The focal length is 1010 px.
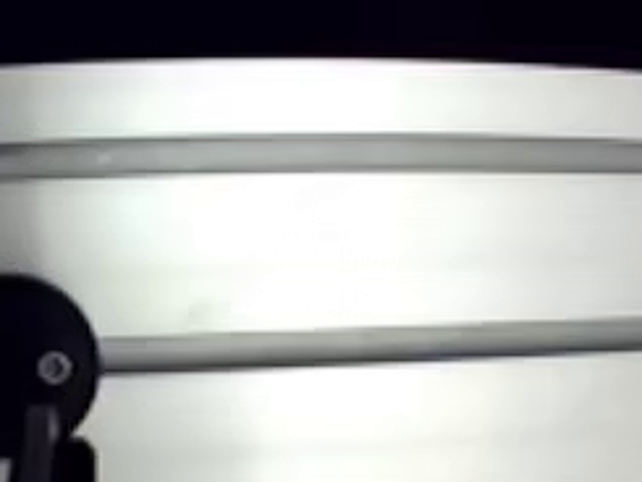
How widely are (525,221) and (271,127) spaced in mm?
74

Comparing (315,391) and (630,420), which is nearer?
(315,391)

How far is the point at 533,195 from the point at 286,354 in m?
0.08

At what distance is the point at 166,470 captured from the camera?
0.25 m

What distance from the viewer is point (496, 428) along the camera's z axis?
0.27m

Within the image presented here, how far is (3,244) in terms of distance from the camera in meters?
0.24

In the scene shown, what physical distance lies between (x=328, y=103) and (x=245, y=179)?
0.096 feet

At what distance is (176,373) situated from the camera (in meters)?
0.25

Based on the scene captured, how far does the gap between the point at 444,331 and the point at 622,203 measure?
6.3 centimetres

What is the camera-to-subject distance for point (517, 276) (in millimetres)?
270

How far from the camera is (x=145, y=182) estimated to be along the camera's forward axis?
9.67 inches

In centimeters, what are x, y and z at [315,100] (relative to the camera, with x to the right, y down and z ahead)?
(-0.1, -3.5, 25.4)

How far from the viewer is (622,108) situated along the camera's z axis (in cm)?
27.5

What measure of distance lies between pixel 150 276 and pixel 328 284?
1.79 inches

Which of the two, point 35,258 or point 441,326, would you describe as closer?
point 35,258

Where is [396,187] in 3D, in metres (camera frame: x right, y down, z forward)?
(0.020, -0.014, 0.260)

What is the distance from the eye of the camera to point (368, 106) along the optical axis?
25.8cm

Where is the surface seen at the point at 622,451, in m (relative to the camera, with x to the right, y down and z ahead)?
(0.090, 0.059, 0.282)

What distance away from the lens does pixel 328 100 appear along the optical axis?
0.26m

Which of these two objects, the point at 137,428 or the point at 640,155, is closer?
the point at 137,428

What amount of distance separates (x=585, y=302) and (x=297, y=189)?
3.46 inches
